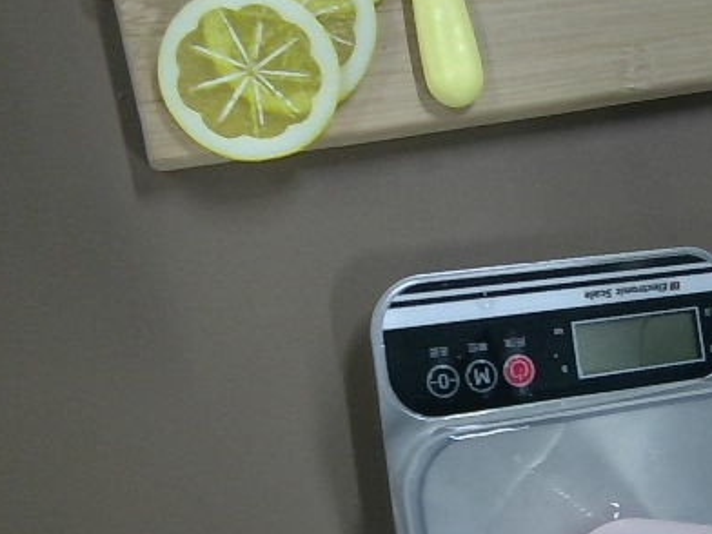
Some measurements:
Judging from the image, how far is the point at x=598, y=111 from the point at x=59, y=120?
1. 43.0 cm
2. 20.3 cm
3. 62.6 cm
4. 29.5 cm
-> 2.
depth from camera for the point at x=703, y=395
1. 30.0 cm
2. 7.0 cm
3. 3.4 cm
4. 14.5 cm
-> 1.
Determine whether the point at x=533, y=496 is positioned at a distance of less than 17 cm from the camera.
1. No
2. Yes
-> 1.
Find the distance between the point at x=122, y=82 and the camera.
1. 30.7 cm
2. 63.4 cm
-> 1.
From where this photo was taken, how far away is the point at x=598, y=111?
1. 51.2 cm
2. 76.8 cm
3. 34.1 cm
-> 3.
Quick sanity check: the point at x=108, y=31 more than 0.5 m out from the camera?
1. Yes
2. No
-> 2.
